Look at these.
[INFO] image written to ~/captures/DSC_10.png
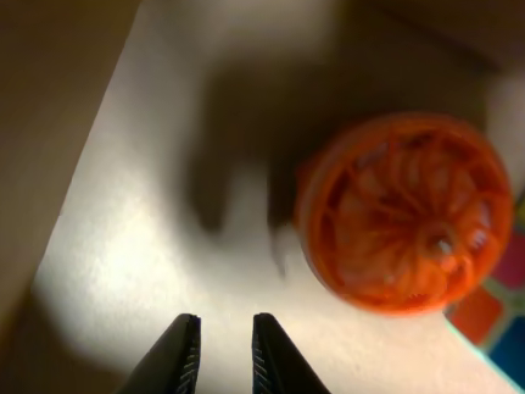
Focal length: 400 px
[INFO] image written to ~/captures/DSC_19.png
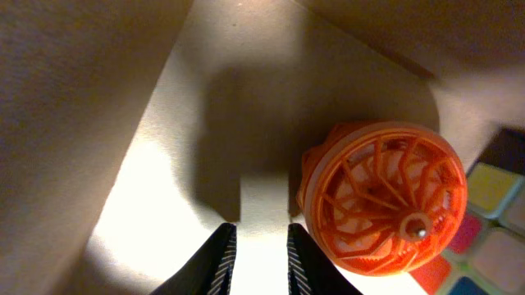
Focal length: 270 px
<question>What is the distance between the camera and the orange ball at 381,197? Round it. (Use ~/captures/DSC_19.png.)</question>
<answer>8 cm</answer>
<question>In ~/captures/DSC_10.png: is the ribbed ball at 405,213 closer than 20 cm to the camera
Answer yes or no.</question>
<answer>Yes</answer>
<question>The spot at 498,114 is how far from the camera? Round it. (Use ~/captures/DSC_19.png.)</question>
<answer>10 cm</answer>
